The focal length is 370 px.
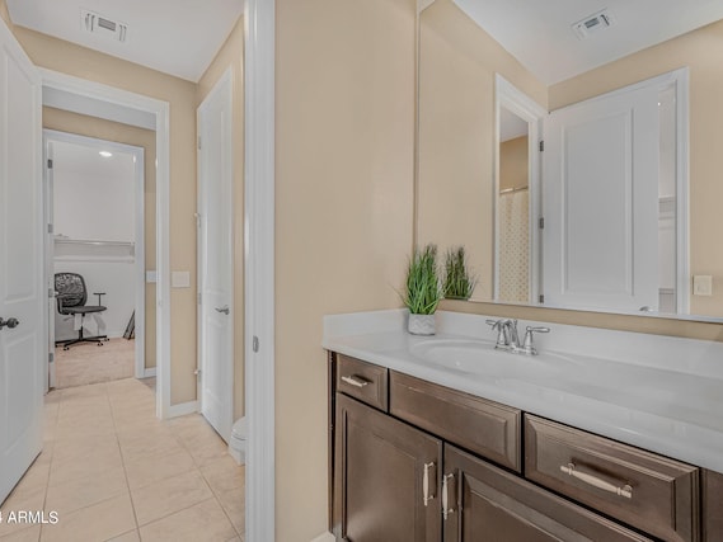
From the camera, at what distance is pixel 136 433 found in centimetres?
260

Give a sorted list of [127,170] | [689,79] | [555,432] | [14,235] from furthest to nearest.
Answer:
1. [127,170]
2. [14,235]
3. [689,79]
4. [555,432]

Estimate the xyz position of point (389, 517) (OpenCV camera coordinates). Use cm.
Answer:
(9, 78, 116)

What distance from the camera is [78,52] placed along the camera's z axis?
2.55m

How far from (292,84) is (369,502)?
151 centimetres

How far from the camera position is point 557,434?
0.75 meters

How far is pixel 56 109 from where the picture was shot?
3341mm

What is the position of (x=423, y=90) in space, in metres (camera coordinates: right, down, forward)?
(0.30, -0.85, 1.73)

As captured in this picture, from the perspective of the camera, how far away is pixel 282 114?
4.45 feet

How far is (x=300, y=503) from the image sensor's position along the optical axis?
1392 millimetres

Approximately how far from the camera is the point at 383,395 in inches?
46.3

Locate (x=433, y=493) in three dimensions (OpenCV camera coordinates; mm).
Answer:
(202, 617, 1017)

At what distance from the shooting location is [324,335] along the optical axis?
57.0 inches

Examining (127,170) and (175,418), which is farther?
(127,170)

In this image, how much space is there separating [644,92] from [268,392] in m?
1.55

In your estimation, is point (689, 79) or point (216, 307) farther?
point (216, 307)

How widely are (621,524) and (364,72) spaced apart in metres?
1.66

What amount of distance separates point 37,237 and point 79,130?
1759 mm

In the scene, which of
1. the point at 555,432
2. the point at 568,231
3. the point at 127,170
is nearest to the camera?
the point at 555,432

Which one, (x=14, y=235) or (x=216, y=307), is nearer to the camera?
(x=14, y=235)

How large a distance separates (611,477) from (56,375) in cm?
494

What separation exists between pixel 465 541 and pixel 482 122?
1482 mm

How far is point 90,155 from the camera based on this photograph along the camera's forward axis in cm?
495
